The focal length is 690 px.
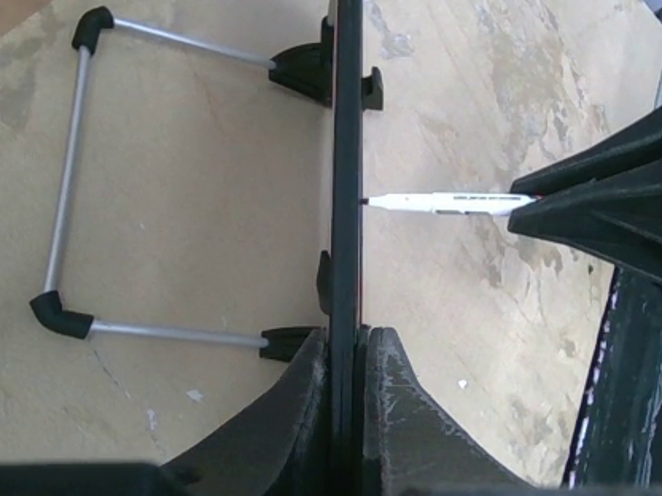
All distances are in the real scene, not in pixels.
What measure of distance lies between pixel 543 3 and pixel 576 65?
6.3cm

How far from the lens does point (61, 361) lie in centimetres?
29.2

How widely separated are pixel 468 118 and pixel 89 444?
32.4cm

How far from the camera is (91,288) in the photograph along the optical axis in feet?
1.009

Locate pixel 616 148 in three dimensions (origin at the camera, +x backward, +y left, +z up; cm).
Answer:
(-27.8, -12.1, 4.2)

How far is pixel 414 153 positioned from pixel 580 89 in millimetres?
222

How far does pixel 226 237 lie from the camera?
34.9 cm

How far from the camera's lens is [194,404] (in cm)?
31.5

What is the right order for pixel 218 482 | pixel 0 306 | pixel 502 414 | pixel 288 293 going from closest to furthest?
pixel 218 482, pixel 0 306, pixel 288 293, pixel 502 414

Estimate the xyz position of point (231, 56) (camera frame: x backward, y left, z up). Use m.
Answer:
(-0.382, 0.054, 0.106)

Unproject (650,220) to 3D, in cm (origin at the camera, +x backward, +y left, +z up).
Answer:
(-27.9, -13.6, 1.2)

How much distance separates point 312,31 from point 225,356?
0.695 feet

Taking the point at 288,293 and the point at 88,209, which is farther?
the point at 288,293

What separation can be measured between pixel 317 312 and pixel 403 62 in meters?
0.196

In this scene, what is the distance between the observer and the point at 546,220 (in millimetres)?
297

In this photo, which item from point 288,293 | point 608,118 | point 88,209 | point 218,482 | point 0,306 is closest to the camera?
point 218,482

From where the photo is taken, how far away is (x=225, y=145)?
365mm

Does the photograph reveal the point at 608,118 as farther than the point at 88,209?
Yes

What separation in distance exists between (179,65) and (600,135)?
37.4 centimetres

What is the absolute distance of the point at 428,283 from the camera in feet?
1.355

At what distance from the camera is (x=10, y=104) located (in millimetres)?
312

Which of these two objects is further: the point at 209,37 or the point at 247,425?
the point at 209,37

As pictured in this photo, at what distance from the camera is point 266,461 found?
7.9cm
